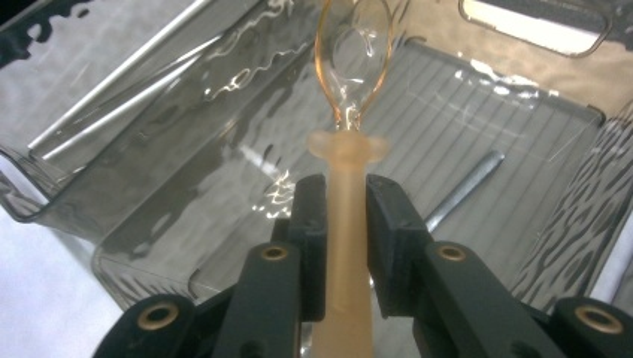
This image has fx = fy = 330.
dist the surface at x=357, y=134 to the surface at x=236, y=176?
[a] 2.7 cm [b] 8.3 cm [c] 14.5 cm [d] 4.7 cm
c
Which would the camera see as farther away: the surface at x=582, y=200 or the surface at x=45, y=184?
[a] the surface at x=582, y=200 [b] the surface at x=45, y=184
b
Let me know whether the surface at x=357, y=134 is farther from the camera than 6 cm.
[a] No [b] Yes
b
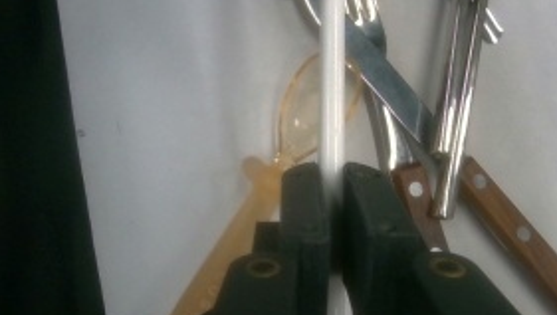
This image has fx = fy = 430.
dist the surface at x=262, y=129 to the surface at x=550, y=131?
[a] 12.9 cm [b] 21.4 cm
a
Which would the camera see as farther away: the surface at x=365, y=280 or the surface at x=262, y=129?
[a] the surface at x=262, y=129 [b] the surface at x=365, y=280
a
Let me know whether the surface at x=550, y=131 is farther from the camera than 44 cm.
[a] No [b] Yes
a
